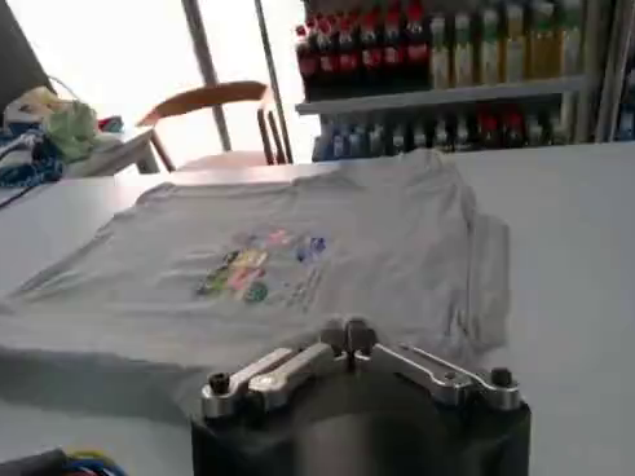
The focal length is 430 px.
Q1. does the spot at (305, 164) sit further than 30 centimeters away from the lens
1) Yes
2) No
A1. 1

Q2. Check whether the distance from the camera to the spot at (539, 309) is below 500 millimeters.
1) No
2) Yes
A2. 2

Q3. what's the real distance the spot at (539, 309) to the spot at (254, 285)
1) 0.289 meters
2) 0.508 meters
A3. 1

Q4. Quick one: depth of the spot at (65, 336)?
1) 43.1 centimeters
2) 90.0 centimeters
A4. 1

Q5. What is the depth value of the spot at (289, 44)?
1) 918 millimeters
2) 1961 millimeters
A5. 2

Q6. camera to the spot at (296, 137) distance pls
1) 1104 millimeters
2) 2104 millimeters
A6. 2

